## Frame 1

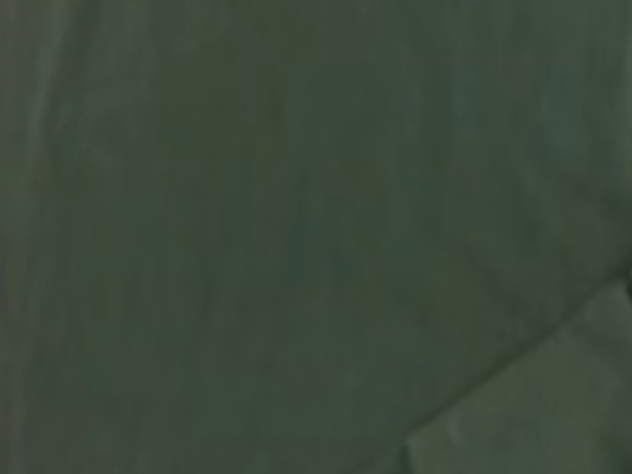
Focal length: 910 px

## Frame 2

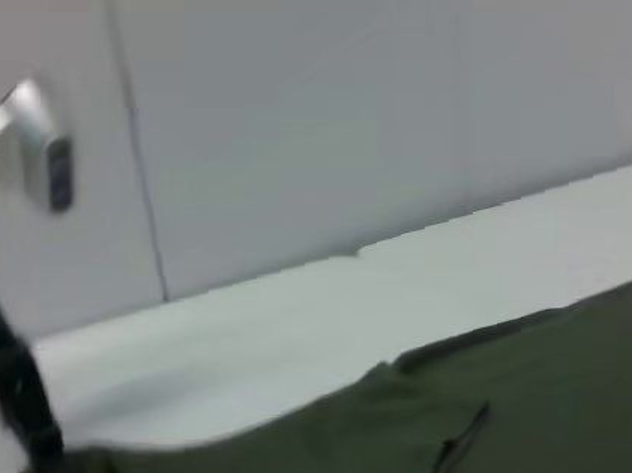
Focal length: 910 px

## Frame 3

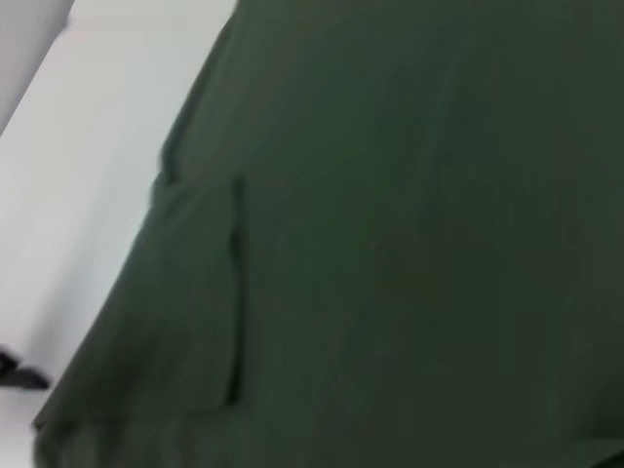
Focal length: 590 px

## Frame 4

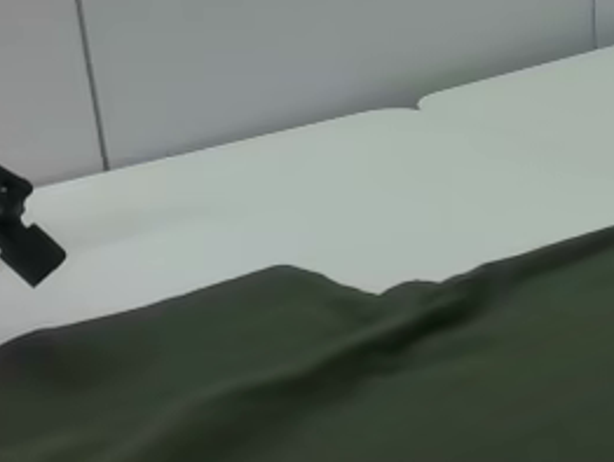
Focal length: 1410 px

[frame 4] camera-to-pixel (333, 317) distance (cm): 58.5
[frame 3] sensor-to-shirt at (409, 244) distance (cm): 36.7
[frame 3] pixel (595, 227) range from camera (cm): 30.8
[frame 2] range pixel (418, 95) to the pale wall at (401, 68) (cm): 3.7
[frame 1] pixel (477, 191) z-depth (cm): 25.8
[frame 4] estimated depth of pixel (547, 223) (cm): 67.5
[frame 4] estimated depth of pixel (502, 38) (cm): 99.5
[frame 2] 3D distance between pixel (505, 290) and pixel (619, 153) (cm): 49.0
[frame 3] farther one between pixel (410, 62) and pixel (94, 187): pixel (94, 187)
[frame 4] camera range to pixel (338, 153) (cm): 84.4
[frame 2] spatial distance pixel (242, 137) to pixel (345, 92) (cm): 12.9
